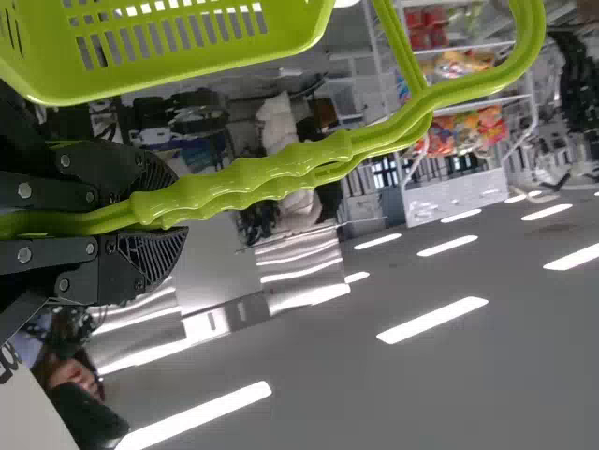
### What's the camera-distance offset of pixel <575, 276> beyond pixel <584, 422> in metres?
1.95

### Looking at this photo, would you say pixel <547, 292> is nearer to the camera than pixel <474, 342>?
no

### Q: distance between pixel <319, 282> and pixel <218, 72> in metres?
2.52

